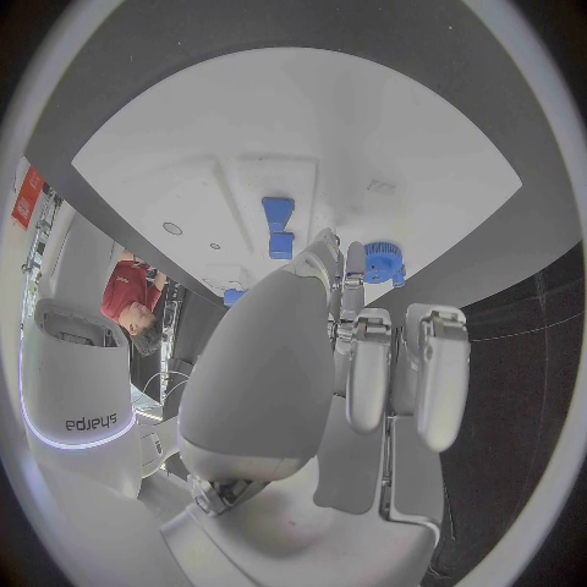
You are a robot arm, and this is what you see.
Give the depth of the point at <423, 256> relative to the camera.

approx. 0.167 meters

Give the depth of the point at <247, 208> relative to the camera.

approx. 0.135 meters

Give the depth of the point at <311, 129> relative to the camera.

approx. 0.075 meters

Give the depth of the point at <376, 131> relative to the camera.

approx. 0.069 meters

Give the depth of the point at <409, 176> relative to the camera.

approx. 0.088 meters

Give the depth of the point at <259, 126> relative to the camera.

approx. 0.074 meters

